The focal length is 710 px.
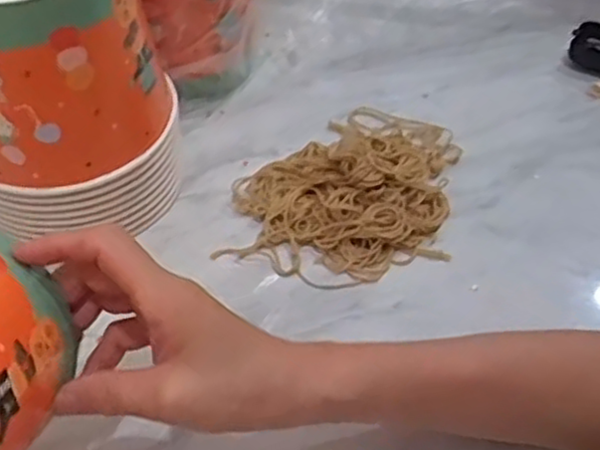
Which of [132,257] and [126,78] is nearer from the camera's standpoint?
[132,257]

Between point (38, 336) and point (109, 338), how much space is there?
0.063 meters

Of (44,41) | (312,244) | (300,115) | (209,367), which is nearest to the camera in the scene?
(209,367)

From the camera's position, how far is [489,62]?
0.658 meters

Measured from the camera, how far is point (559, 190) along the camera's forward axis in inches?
22.35

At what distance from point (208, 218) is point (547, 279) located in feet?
0.838

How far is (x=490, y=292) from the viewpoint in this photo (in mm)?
513

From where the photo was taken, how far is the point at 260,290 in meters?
0.503

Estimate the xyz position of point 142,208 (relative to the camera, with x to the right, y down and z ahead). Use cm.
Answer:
(-11.4, -1.2, 51.5)

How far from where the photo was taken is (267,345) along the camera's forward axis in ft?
1.181

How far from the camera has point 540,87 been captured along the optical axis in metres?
0.646

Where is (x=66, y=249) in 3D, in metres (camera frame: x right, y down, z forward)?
(-0.112, 0.012, 0.341)

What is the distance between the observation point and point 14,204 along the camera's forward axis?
0.486 m

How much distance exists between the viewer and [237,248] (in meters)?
0.527

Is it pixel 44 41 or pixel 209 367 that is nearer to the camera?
pixel 209 367

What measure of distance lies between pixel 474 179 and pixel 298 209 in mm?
151

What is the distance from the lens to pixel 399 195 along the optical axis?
1.728 feet

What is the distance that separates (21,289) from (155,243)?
0.192 metres

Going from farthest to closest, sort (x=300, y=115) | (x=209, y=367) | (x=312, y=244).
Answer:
1. (x=300, y=115)
2. (x=312, y=244)
3. (x=209, y=367)

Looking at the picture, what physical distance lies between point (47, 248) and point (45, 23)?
142 millimetres

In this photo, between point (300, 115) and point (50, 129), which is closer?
point (50, 129)

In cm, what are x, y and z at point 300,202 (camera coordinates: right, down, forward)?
(0.1, -1.7, 53.9)

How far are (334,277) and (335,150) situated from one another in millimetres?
97
